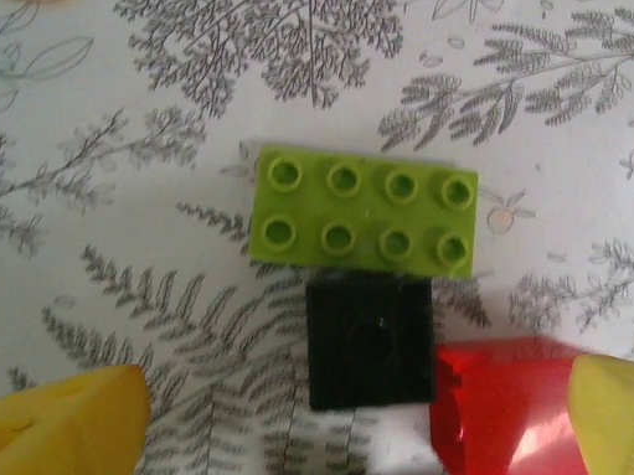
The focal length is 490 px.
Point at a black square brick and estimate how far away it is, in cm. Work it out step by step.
Location: (369, 339)
Opposite edges: (308, 341), (433, 337)
Apparent span = √((433 − 308)² + (341 − 337)²) = 125 px
Physical span ≈ 3.1 cm
Distance = focal length × physical span / apparent span = 490 × 3.1 / 125 = 12.2 cm
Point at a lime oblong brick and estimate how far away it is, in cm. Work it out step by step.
Location: (365, 211)
Opposite edges: (253, 202), (475, 223)
Apparent span = √((475 − 253)² + (223 − 202)²) = 223 px
Physical span ≈ 6.2 cm
Distance = focal length × physical span / apparent span = 490 × 6.2 / 223 = 13.6 cm
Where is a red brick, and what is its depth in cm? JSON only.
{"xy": [505, 418], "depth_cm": 11.3}
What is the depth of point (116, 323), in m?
0.14
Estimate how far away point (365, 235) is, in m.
0.13
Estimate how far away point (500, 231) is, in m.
0.15
